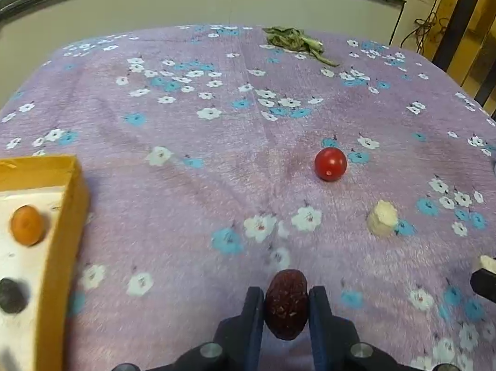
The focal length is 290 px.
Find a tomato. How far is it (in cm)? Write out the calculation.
Pixel: (331, 163)
Edges: (328, 181), (333, 147)
Size in the image = sqrt((333 - 328)**2 + (181 - 147)**2) = 34 px
True size ~ 3.1 cm
Distance = focal length * true size / size in the image = 290 * 3.1 / 34 = 26.4 cm
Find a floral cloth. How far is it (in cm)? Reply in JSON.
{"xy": [205, 178], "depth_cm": 23.4}
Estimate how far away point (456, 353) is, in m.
0.176
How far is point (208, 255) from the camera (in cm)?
19.6
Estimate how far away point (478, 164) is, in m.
0.341
